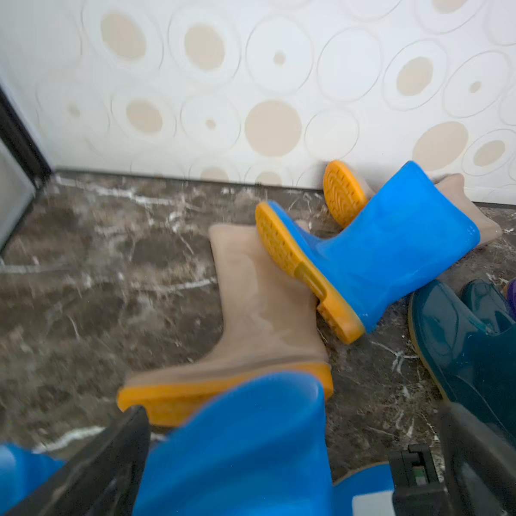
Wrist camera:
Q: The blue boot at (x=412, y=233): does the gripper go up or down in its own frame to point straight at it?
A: down
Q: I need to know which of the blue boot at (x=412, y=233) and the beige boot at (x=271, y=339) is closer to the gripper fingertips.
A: beige boot
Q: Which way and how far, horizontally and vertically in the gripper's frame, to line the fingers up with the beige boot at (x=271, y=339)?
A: 25 mm to the left, 156 mm down
